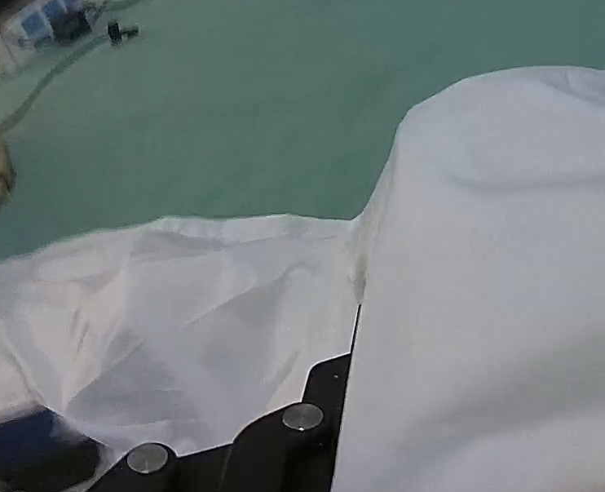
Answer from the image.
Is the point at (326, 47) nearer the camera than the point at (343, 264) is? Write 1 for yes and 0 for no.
0

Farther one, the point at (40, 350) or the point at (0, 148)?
The point at (0, 148).

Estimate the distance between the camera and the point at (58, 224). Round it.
36 centimetres.

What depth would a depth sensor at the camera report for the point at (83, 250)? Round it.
29 centimetres.

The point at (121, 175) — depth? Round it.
37 centimetres.

